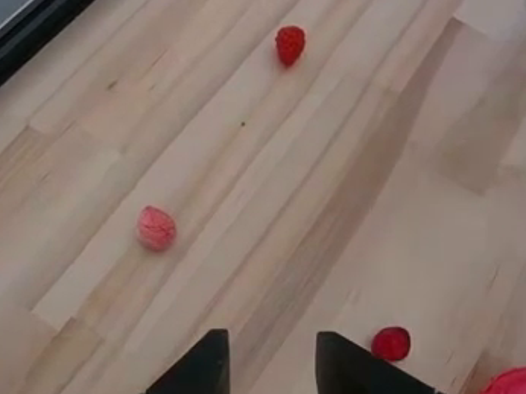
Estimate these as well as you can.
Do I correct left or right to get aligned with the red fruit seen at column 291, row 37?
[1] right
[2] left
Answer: [1]
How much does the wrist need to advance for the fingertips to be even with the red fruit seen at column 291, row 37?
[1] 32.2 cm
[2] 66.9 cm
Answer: [1]
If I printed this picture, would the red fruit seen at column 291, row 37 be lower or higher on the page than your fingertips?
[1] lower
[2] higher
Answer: [2]
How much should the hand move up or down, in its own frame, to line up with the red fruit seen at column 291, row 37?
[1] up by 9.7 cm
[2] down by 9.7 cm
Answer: [1]
